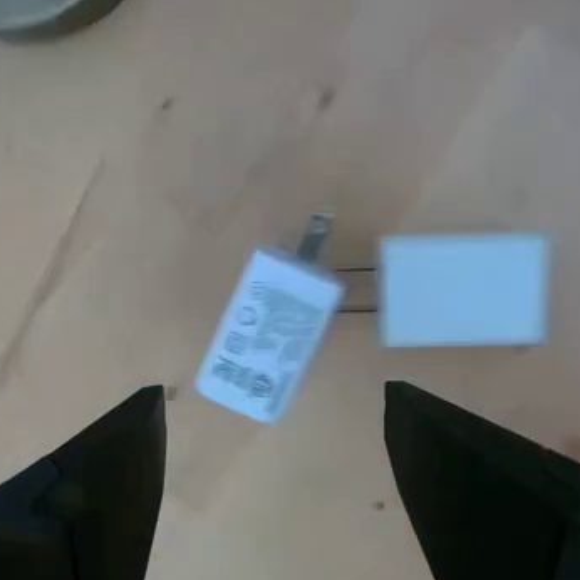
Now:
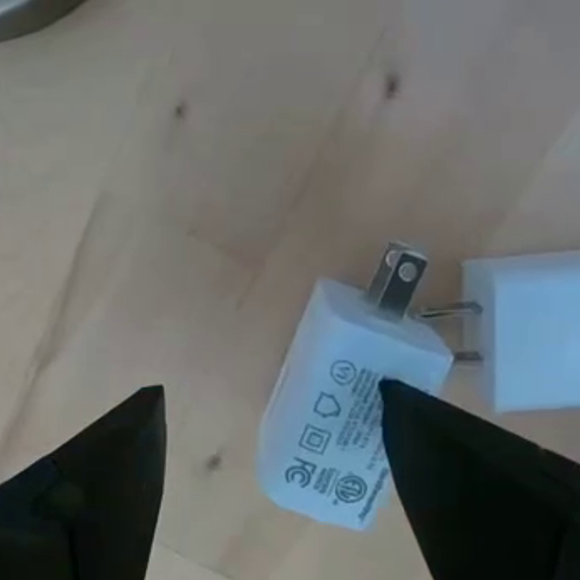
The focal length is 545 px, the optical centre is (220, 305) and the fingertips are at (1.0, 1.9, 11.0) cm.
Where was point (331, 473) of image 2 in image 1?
[247, 371]
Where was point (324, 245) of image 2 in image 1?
[266, 214]
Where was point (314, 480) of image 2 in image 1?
[234, 376]
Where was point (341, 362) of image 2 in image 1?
[257, 283]
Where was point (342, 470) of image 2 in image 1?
[256, 369]
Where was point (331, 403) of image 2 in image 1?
[250, 314]
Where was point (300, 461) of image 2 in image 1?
[224, 360]
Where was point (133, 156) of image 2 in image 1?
[126, 138]
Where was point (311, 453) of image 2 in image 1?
[232, 354]
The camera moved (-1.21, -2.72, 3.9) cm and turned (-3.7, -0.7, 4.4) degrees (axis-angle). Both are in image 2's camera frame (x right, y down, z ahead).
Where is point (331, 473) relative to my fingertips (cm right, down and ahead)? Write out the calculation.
Same point in image 1: (247, 371)
Lens distortion: small
With the camera's turn undone = (247, 371) rotated by (3.7, 0.7, -4.4) degrees = (257, 333)
Parallax in y = 333 - 473 = -140 px
Pixels from centre = 333 - 305 = 28 px
Depth = (focal length * move down - pixels from centre * move ahead) / parallax = (545 * (-2.72) - 28 * 3.9) / (-140) = (-1482.4 - 109.2) / (-140) = -1591.6 / (-140) = 11.4 cm
Right of the camera = (x - centre x) * depth / focal length = (331 - 220) * 11.4 / 545 = 2.3 cm
Down from the camera = (y - centre y) * depth / focal length = (473 - 305) * 11.4 / 545 = 3.5 cm
Offset = (right, down, depth) - fingertips = (2.3, 3.5, 11.4) - (1.0, 1.9, 11.0) = (1.3, 1.6, 0.4) cm
Between the fingers? maybe
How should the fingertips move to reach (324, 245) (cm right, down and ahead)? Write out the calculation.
Same point in image 1: (266, 214)
Lens distortion: small
With the camera's turn undone = (266, 214) rotated by (3.7, 0.7, -4.4) degrees = (265, 174)
Parallax in y = 174 - 245 = -71 px
Pixels from centre = 174 - 305 = -131 px
Depth = (focal length * move down - pixels from centre * move ahead) / parallax = (545 * (-2.72) - (-131) * 3.9) / (-71) = (-1482.4 - (-510.9)) / (-71) = -971.5 / (-71) = 13.7 cm
Right of the camera = (x - centre x) * depth / focal length = (324 - 220) * 13.7 / 545 = 2.6 cm
Down from the camera = (y - centre y) * depth / focal length = (245 - 305) * 13.7 / 545 = -1.5 cm
Offset = (right, down, depth) - fingertips = (2.6, -1.5, 13.7) - (1.0, 1.9, 11.0) = (1.6, -3.4, 2.7) cm
Between the fingers? no
